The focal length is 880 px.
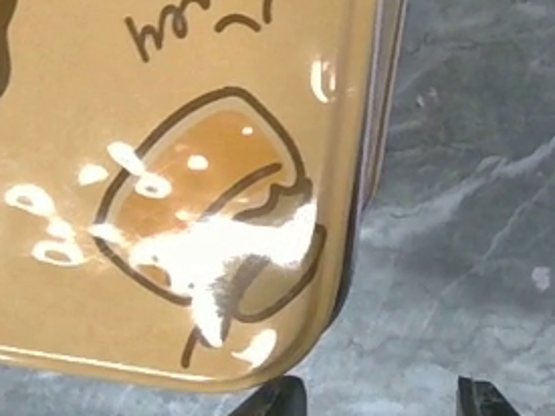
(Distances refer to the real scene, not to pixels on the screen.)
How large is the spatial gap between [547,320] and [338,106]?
8.7cm

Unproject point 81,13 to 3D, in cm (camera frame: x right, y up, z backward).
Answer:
(-2.3, 2.4, -11.5)

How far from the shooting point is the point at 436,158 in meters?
0.171

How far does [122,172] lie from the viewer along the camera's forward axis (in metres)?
0.120

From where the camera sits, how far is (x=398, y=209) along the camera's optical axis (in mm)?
175

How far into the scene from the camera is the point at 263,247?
0.119 m

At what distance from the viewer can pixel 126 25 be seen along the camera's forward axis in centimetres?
11.4

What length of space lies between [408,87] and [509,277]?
1.70 inches

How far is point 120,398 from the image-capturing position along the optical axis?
0.202m

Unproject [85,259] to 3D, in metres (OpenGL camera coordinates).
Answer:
(-0.026, -0.007, -0.126)

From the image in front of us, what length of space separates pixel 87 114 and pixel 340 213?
35 millimetres

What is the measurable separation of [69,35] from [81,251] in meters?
0.029

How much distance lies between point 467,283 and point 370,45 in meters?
0.081

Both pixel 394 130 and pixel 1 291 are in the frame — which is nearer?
pixel 1 291

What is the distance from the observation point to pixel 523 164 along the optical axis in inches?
6.58

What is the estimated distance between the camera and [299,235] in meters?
0.118

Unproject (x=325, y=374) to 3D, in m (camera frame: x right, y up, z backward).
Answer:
(0.011, -0.036, -0.189)

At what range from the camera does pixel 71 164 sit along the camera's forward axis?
0.399 feet
